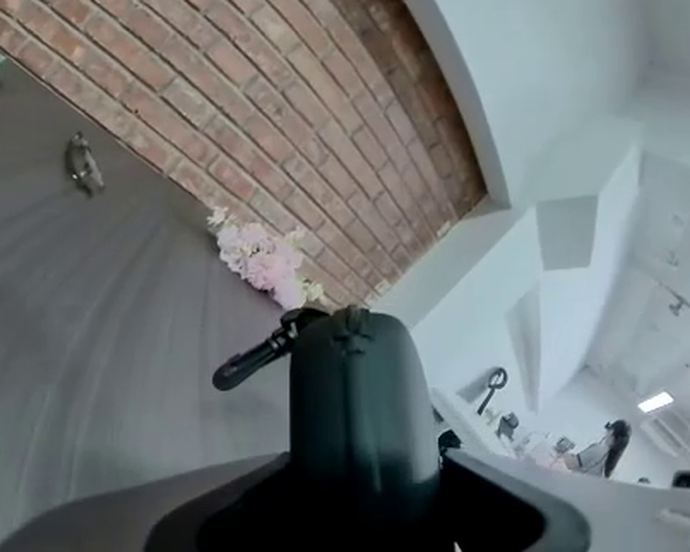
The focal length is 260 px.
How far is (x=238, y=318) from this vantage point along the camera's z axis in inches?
11.97

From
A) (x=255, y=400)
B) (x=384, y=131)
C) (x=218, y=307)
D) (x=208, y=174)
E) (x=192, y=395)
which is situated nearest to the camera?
(x=192, y=395)

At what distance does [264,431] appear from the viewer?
180 mm

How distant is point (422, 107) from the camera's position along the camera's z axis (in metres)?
0.666

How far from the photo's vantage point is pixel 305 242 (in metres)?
0.723

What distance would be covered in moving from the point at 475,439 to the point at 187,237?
1171 millimetres

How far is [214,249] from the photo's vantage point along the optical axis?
1.382ft

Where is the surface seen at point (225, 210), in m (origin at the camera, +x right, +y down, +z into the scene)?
(-0.194, -0.111, 0.416)

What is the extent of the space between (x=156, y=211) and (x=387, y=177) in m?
0.576

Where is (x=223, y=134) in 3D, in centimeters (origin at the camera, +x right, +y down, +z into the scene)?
(-26.4, -31.1, 53.0)

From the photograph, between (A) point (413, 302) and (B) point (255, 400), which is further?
(A) point (413, 302)

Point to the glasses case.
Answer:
(350, 410)

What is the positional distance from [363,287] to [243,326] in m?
0.608

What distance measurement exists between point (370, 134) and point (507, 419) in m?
3.721

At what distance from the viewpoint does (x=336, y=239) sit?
2.487ft

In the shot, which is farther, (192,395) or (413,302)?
(413,302)

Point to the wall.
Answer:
[231, 83]

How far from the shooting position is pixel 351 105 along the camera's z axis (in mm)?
605

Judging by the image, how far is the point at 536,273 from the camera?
95.4 cm
